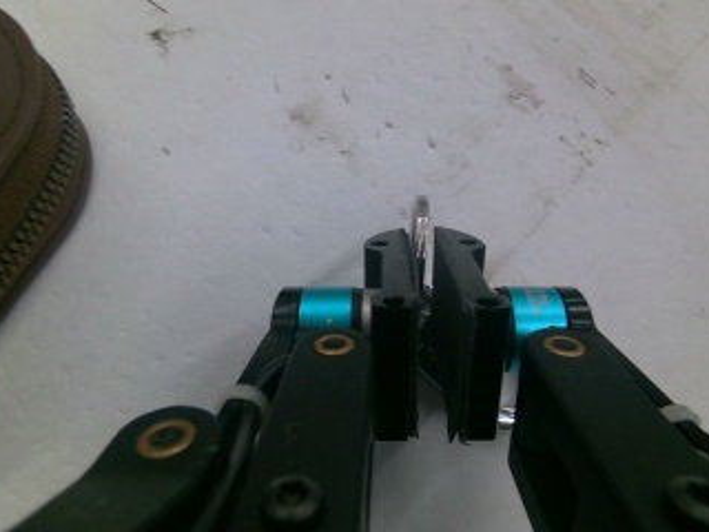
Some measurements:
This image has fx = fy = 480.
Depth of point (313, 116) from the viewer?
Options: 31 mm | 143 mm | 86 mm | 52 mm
143 mm
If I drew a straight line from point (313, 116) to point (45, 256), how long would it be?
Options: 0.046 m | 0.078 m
0.078 m
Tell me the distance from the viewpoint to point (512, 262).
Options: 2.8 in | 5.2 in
5.2 in
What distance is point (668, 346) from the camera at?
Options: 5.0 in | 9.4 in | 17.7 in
5.0 in
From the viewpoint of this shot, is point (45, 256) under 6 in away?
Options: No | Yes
Yes
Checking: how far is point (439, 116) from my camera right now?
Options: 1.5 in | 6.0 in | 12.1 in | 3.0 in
6.0 in
